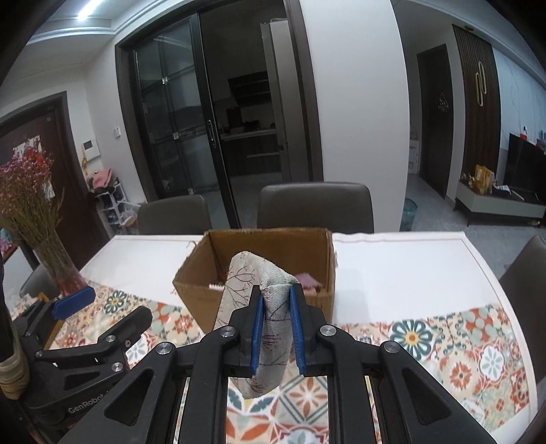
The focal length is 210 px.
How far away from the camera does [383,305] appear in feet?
1.19

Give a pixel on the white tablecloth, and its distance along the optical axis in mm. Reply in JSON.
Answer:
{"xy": [402, 266], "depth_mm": 438}

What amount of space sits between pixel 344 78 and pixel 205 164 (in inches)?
46.79

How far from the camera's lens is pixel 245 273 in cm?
15.3

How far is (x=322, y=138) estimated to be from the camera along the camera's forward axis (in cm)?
117.9

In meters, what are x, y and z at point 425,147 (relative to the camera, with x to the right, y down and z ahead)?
(2.329, -1.380, 2.466)

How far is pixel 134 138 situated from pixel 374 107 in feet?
6.13

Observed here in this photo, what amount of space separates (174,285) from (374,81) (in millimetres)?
1368

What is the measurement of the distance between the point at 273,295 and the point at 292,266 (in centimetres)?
28.7

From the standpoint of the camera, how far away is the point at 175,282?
0.917 ft

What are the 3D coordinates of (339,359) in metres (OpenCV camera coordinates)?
(0.021, 0.042, 0.060)

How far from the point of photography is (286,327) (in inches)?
4.74

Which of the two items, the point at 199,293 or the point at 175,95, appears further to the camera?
the point at 175,95

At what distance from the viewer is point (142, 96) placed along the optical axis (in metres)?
1.23

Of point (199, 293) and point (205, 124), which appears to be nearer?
point (199, 293)

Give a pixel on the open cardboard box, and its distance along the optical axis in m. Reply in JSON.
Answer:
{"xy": [263, 245], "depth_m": 0.385}

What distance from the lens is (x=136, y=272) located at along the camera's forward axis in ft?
1.84

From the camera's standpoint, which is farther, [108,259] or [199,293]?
[108,259]

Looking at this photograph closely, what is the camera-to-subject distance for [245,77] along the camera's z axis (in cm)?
262.2
